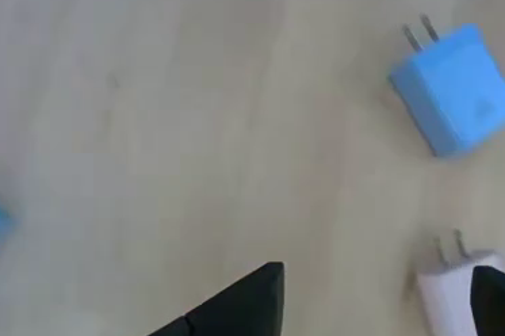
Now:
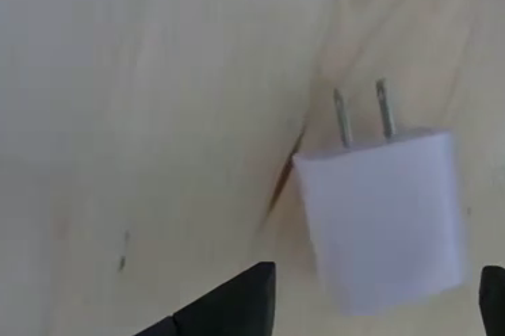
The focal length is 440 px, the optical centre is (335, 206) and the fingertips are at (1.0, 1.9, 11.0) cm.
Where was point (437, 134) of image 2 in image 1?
[497, 255]
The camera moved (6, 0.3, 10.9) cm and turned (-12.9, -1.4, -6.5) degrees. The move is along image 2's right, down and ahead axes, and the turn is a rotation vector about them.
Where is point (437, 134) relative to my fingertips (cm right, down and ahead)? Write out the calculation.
Same point in image 1: (497, 255)
Lens distortion: small
Without the rotation = (497, 255) rotated by (12.9, 1.4, 6.5) degrees = (508, 175)
Disparity in x = 508 - 437 = 71 px
Pixels from centre = 508 - 335 = 173 px
Depth = (focal length · move right - pixels from centre · move ahead) / disparity = (440 · 6 - 173 · 10.9) / 71 = (2640 - 1885.7) / 71 = 754.3 / 71 = 10.6 cm
Right of the camera = (x - centre x) · depth / focal length = (437 - 335) · 10.6 / 440 = 2.5 cm
Down from the camera = (y - centre y) · depth / focal length = (134 - 206) · 10.6 / 440 = -1.7 cm
From the fingertips = (right, down, depth) - fingertips = (2.5, -1.7, 10.6) - (1.0, 1.9, 11.0) = (1.5, -3.6, -0.4) cm
Is that point where the fingertips would close? no
